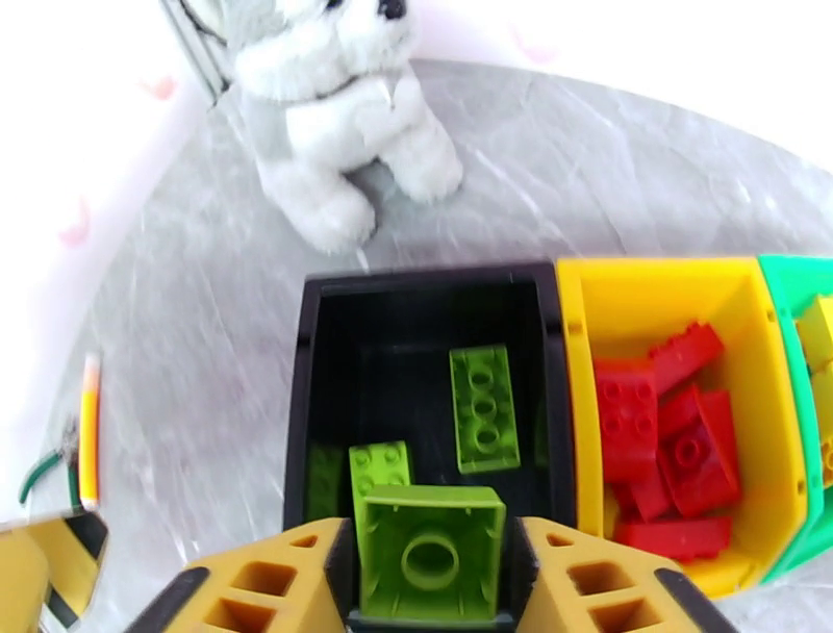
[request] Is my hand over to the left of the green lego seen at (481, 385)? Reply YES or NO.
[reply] YES
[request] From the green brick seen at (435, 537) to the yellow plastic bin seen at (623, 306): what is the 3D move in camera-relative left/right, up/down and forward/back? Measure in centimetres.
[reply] Right by 9.9 centimeters / up by 5.5 centimeters / forward by 12.3 centimeters
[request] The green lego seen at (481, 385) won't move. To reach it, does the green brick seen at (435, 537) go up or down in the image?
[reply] Up
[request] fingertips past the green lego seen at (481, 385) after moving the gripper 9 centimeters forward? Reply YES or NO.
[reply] NO
